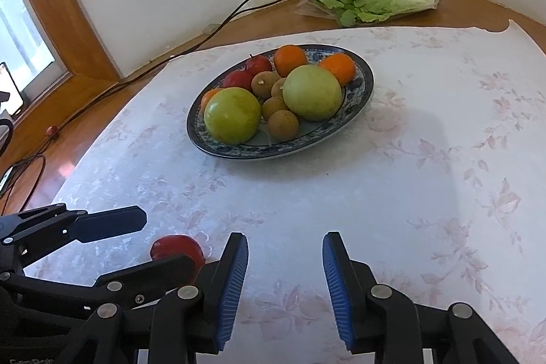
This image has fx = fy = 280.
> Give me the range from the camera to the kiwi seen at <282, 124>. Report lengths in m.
Roughly 0.201 m.
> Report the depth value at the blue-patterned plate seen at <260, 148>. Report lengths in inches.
It's roughly 8.3 in from the lens.
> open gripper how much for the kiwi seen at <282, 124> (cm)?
Something like 2.3 cm.
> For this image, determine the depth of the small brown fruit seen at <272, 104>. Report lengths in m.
The small brown fruit seen at <272, 104> sits about 0.217 m away.
